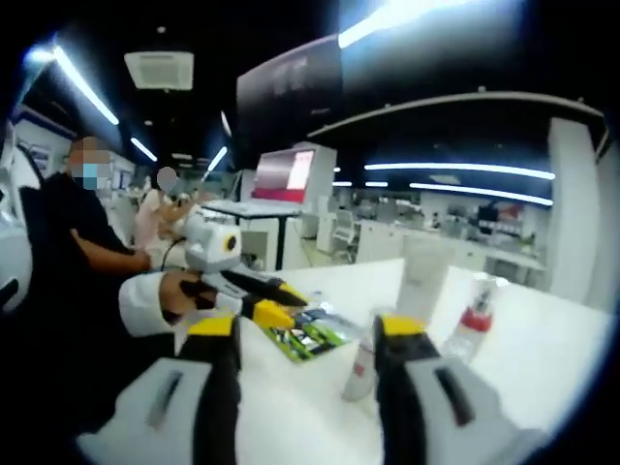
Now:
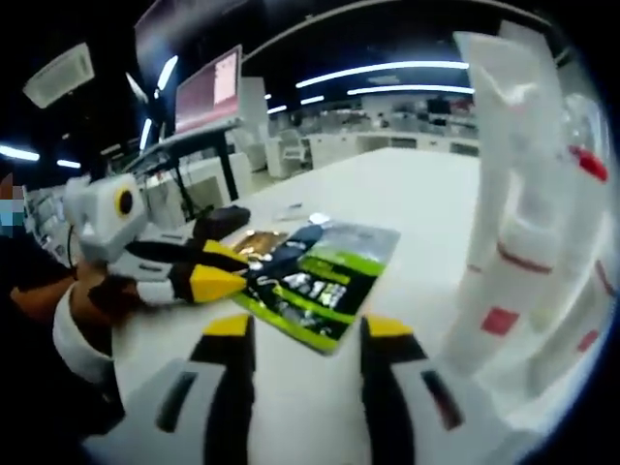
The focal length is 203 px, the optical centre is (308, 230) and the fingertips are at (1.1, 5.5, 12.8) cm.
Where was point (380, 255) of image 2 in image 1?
[346, 337]
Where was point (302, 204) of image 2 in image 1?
[321, 293]
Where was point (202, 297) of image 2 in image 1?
[257, 320]
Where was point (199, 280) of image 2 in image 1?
[261, 307]
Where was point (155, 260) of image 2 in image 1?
[237, 285]
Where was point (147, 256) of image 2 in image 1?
[233, 281]
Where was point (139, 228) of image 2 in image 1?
[235, 263]
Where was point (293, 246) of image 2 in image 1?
[304, 316]
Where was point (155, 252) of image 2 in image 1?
[240, 281]
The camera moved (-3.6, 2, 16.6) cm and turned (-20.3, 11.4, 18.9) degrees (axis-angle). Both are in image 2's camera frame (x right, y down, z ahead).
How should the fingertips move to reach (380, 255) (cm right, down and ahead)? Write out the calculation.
In image 1: (346, 337)
Lens distortion: too large to triangulate
Depth ~ 19.8 cm
Right of the camera ~ 7.3 cm
Down from the camera ~ 2.6 cm
Offset = (right, down, depth) - fingertips = (7.3, 2.6, 19.8) - (1.1, 5.5, 12.8) = (6.2, -2.9, 7.0) cm
If I closed now, would that point be between the fingertips? no
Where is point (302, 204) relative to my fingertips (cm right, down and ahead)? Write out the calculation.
In image 1: (321, 293)
Lens distortion: too large to triangulate
Depth ~ 35.5 cm
Right of the camera = (x - centre x) * depth / focal length = (302 - 308) * 35.5 / 203 = -1.0 cm
Down from the camera = (y - centre y) * depth / focal length = (204 - 230) * 35.5 / 203 = -4.5 cm
Offset = (right, down, depth) - fingertips = (-1.0, -4.5, 35.5) - (1.1, 5.5, 12.8) = (-2.1, -10.0, 22.7) cm
If I closed now, would that point be between the fingertips? no
